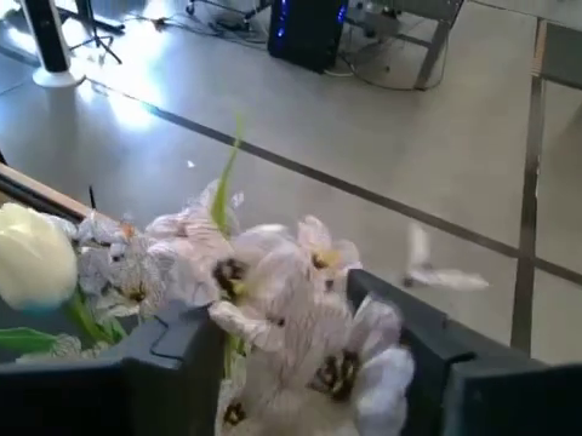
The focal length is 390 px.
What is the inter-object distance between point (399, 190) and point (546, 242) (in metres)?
0.790

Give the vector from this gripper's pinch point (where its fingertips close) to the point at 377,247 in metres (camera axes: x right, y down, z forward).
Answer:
(0.412, 0.125, 1.826)

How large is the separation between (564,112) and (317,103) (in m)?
2.020

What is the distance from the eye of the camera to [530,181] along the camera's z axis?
2531 millimetres

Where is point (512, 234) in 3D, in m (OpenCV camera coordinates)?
(1.166, 0.087, 2.160)

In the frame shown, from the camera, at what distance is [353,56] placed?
11.208 ft

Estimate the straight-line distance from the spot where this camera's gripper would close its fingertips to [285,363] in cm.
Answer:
2.4

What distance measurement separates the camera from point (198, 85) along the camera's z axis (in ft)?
8.907

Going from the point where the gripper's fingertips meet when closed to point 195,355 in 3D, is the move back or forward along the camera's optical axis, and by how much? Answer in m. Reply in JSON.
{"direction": "back", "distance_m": 0.047}

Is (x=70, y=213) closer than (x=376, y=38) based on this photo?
Yes

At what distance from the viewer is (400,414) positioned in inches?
3.04

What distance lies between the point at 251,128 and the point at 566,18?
4159 mm

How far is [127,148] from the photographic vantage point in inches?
83.53

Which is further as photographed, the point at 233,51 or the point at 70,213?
the point at 233,51

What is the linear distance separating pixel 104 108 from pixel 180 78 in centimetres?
62.4

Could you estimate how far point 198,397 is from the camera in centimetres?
6.6

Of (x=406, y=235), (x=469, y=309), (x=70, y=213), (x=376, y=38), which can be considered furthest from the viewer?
(x=376, y=38)

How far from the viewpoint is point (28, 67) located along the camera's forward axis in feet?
8.245

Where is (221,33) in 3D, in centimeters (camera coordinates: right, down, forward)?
(-61.0, -160.7, 337.1)

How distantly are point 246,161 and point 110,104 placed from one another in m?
0.964

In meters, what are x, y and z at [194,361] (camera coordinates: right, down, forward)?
(-0.015, 0.023, 0.062)

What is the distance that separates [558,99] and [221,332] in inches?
161.55

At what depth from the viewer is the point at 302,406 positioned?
92mm

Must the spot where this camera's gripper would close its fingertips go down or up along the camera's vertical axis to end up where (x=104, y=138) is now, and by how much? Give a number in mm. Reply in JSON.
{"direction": "up", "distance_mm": 468}

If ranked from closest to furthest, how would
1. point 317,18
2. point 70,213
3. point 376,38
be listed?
point 70,213 < point 317,18 < point 376,38

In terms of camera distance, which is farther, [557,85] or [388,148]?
[557,85]

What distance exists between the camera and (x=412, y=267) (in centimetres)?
189.3
